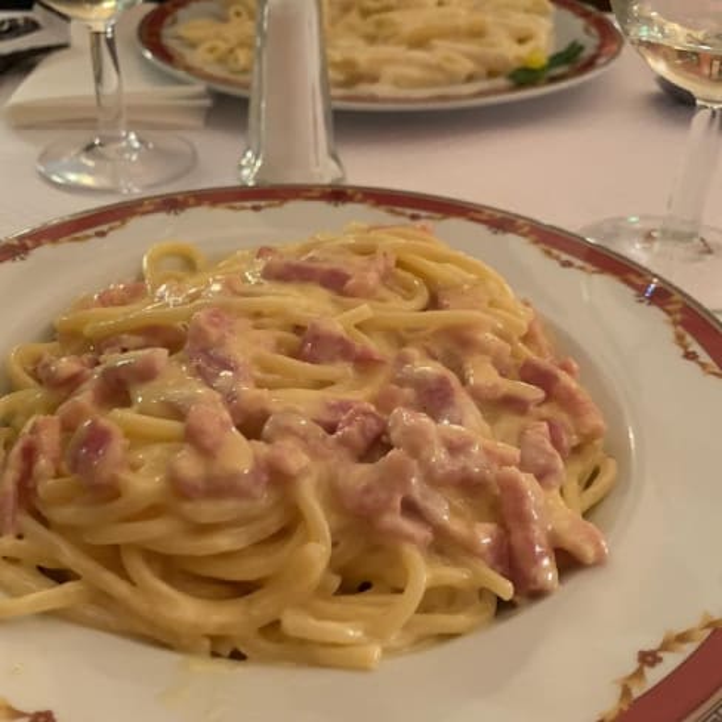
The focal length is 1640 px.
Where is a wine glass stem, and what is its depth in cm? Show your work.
Pixel: (107, 85)
Endpoints: (102, 27), (113, 142)
Span in the image = √((113 - 102)² + (142 - 27)²) = 116 px
Physical span ≈ 5.1 cm
Distance from the camera = focal length · physical span / span in the image = 1640 · 5.1 / 116 = 72.1 cm
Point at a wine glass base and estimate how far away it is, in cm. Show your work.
Pixel: (117, 162)
Endpoints: (37, 167), (194, 157)
Span in the image = √((194 - 37)² + (167 - 157)²) = 157 px
Physical span ≈ 6.9 cm
Distance from the camera = focal length · physical span / span in the image = 1640 · 6.9 / 157 = 72.1 cm
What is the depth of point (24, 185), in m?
0.697
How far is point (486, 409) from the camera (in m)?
0.533
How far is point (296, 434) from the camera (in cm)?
50.5
